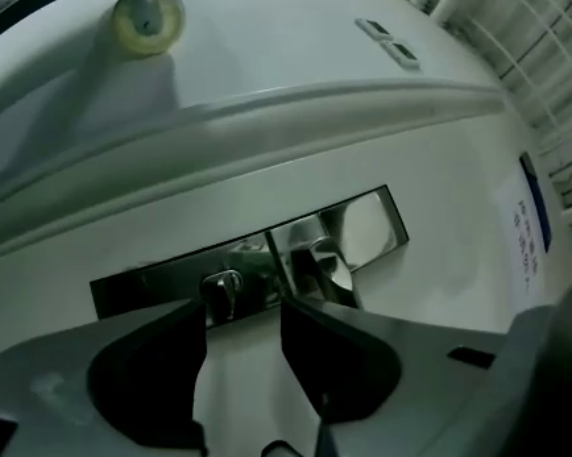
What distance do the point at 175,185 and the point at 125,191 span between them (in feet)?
0.187

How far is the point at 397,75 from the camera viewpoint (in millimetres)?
329

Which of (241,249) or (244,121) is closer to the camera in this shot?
(241,249)

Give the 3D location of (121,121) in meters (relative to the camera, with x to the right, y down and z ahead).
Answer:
(-0.219, -0.144, 0.188)

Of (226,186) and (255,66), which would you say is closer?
(226,186)

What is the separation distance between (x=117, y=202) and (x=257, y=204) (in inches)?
5.76

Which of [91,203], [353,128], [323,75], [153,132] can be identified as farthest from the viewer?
[323,75]

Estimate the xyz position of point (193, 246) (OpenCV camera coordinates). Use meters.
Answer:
(-0.081, 0.018, 0.164)

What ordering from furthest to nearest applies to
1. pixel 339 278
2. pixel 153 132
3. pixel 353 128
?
1. pixel 353 128
2. pixel 153 132
3. pixel 339 278

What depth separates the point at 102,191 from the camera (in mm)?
154

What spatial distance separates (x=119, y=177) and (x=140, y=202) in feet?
0.144

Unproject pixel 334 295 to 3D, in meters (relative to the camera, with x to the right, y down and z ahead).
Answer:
(0.031, 0.043, 0.129)

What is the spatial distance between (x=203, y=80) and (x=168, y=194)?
196 millimetres

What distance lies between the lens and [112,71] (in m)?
0.195

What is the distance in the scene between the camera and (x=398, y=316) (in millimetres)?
210

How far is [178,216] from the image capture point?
0.166m

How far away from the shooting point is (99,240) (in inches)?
5.60

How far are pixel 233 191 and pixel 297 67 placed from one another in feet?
0.843

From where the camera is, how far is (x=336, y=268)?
0.418 ft

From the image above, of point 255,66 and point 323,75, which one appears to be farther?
point 323,75

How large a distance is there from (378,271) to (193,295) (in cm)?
18.5

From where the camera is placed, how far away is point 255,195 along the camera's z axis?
0.612ft

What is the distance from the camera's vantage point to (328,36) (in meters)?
0.316
